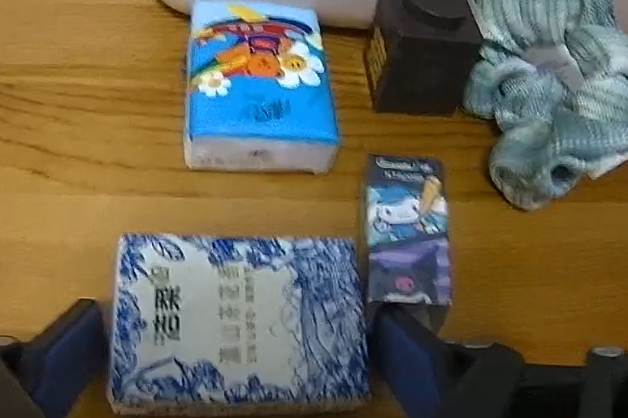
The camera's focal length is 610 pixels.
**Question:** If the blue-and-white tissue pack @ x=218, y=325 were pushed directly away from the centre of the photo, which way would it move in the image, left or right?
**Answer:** left

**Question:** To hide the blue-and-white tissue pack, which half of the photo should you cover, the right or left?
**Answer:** left

